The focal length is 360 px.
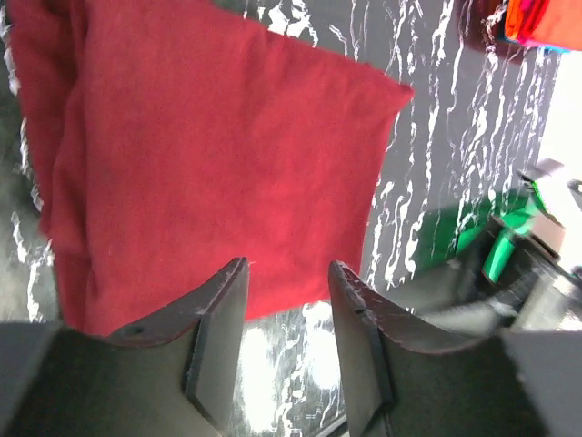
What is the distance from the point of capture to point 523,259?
26.2 centimetres

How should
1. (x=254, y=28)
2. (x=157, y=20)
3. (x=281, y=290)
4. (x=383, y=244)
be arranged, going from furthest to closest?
(x=383, y=244), (x=281, y=290), (x=254, y=28), (x=157, y=20)

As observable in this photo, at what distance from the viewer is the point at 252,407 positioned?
0.343 metres

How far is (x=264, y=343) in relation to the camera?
330 mm

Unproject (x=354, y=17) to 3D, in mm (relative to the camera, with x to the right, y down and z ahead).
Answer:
(52, -170, 294)

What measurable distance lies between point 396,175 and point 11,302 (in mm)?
347

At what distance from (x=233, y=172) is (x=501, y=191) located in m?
0.530

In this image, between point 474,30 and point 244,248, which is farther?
point 474,30

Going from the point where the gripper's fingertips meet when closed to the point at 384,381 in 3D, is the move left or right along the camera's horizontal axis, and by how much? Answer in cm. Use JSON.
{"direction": "right", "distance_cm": 1.9}

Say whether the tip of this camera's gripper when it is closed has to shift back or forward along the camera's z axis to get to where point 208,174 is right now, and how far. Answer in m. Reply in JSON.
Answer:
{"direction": "forward", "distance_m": 0.071}

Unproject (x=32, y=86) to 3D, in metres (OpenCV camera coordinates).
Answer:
(-0.128, -0.067, 0.173)

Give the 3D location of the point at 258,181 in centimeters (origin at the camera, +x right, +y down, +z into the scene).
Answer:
(-2.3, -2.8, 24.6)

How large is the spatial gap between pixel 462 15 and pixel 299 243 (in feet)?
1.060

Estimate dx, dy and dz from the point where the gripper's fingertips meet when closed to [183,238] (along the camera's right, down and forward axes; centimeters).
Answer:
(-6.4, -0.9, 6.6)

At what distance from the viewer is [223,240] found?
0.775ft

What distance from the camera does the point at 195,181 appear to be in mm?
214

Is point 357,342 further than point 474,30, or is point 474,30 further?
point 474,30

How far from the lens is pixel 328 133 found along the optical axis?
27.8cm

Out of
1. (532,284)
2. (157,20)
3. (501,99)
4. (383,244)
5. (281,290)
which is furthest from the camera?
(501,99)

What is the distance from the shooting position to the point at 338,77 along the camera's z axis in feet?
0.883

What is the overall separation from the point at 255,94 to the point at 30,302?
0.598 ft

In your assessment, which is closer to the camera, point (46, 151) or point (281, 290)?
point (46, 151)

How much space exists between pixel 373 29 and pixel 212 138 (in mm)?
193

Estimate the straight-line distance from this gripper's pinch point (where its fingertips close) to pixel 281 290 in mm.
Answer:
147

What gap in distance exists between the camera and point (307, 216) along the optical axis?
0.286 m

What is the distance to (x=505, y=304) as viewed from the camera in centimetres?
24.4

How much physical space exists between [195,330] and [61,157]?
154 millimetres
